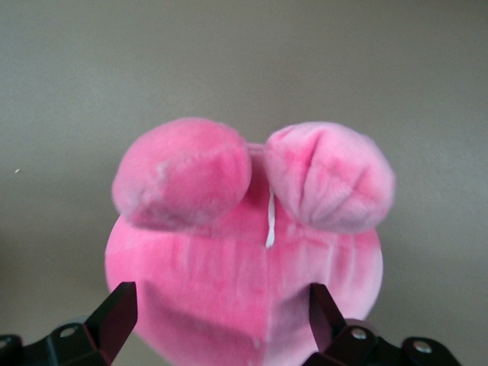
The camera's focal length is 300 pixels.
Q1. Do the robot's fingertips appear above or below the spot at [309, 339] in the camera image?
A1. above

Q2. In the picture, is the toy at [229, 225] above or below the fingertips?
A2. above

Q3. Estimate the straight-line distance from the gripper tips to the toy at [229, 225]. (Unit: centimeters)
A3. 4.6

